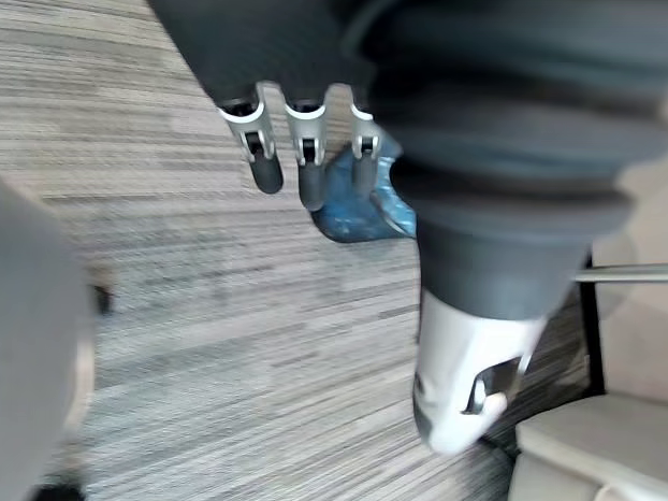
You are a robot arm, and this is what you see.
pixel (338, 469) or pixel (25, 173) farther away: Pixel (338, 469)
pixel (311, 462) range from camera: 63.6 centimeters
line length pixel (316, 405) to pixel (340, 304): 20.8 centimeters
